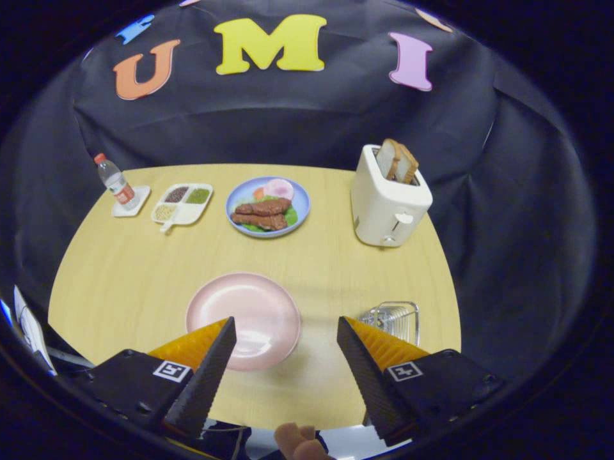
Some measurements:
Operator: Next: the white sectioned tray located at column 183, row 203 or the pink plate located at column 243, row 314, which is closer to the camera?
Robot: pink plate
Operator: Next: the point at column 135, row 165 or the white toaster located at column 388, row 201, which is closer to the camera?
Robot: white toaster located at column 388, row 201
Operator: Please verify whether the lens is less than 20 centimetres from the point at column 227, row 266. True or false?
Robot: false
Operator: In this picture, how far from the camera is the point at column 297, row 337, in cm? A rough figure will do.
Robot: 29
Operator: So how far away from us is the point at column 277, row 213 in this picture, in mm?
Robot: 449
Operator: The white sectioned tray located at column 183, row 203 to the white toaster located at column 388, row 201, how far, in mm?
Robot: 480
